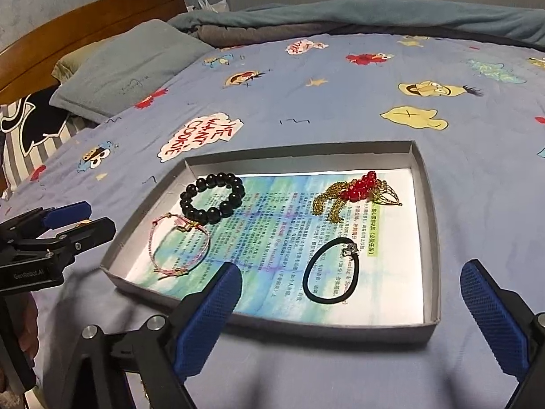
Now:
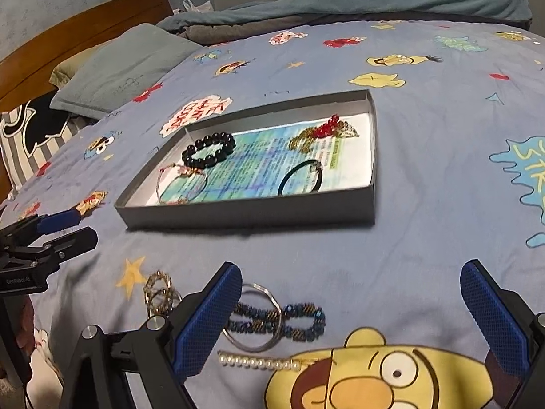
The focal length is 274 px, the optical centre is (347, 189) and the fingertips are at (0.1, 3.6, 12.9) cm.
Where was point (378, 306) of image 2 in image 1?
out of view
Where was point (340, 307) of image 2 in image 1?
out of view
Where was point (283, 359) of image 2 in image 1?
out of view
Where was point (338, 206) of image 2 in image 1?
[386, 335]
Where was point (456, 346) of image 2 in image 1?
out of view
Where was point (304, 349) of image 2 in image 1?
out of view
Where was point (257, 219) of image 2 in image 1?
[280, 331]
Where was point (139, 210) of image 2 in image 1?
[126, 283]
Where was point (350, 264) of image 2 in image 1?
[399, 402]
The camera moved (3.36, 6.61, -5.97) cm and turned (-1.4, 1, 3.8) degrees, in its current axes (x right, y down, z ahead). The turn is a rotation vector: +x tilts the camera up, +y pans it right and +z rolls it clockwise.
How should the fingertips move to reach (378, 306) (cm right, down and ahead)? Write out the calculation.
In image 1: out of view, so can't triangulate
Depth by eye ≈ 15.9 cm
Right of the camera ≈ 1.9 cm
Down from the camera ≈ 7.3 cm
From the fingertips = (right, down, depth) - fingertips = (1.9, 7.3, 15.9) - (0.1, 3.6, 12.9) = (1.8, 3.7, 3.0) cm
Between the fingers? no
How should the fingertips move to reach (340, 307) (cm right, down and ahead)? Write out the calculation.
In image 1: out of view, so can't triangulate
Depth by eye ≈ 16.4 cm
Right of the camera ≈ -0.5 cm
Down from the camera ≈ 7.5 cm
From the fingertips = (right, down, depth) - fingertips = (-0.5, 7.5, 16.4) - (0.1, 3.6, 12.9) = (-0.6, 3.9, 3.5) cm
Between the fingers? no
